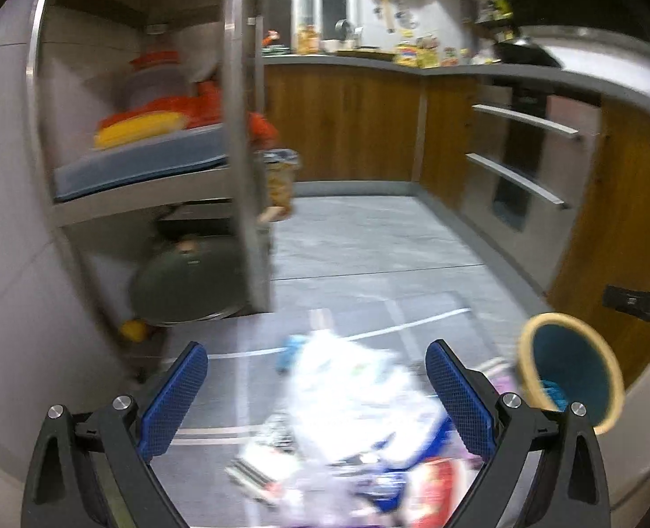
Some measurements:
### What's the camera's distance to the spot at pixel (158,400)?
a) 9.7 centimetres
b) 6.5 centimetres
b

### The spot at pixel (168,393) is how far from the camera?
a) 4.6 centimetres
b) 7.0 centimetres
b

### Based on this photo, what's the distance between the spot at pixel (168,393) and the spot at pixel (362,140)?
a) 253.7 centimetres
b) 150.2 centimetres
b

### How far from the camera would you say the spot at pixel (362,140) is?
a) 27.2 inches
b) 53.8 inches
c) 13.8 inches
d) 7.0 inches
b

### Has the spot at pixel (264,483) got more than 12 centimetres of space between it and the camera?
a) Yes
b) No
a

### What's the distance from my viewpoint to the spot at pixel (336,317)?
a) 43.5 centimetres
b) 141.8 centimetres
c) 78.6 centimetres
a

